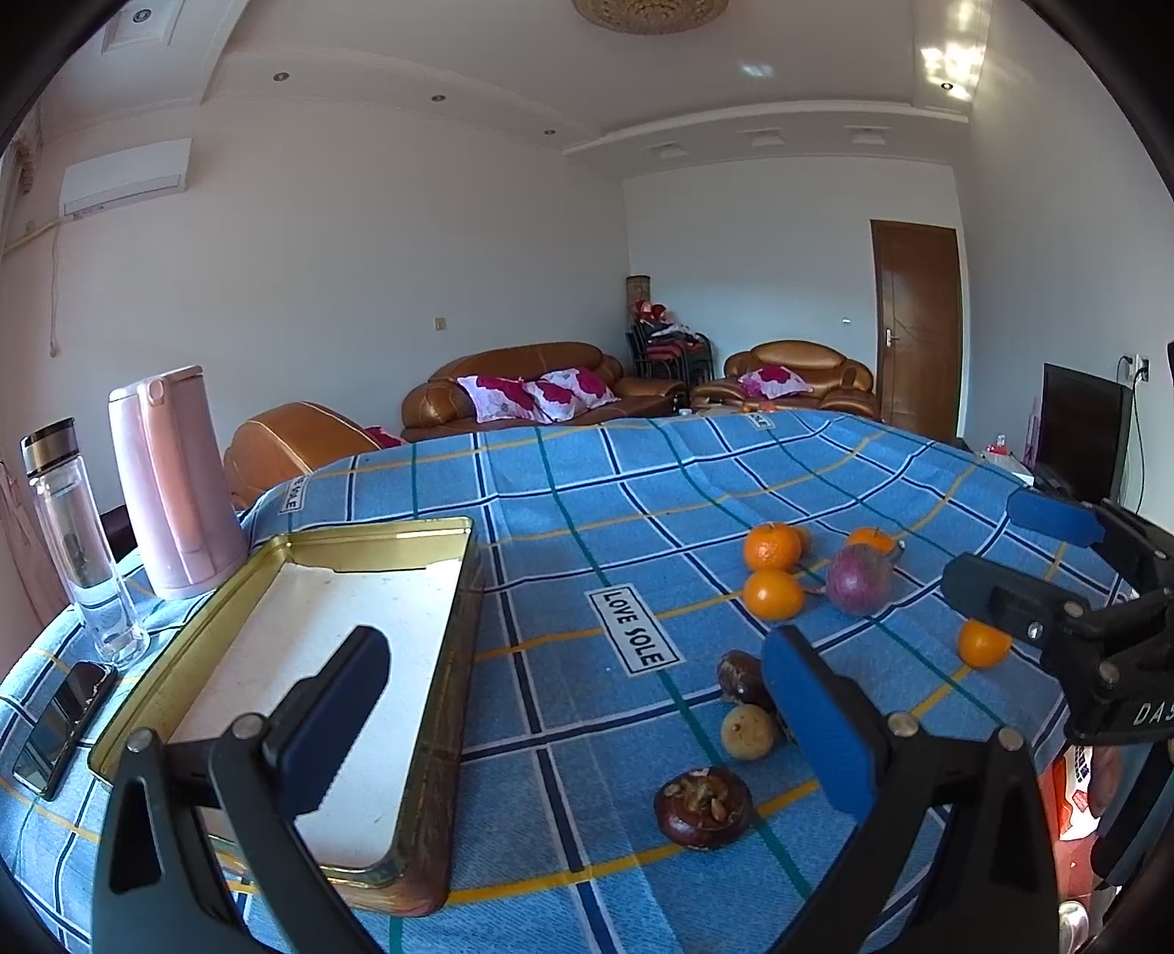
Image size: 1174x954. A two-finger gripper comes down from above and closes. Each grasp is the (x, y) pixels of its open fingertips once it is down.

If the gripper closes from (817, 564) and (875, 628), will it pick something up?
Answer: Yes

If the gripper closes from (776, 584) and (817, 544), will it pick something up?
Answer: No

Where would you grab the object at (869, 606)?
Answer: [[811, 567], [908, 597]]

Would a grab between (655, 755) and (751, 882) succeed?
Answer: Yes

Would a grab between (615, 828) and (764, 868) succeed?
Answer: No

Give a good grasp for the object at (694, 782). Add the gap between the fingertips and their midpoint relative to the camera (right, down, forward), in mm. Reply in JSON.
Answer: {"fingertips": [[627, 800], [773, 827]], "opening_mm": 65, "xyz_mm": [53, 131, 149]}

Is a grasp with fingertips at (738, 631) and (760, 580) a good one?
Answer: Yes

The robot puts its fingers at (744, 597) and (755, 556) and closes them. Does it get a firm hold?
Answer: No

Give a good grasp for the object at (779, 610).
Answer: [[729, 605], [816, 610]]

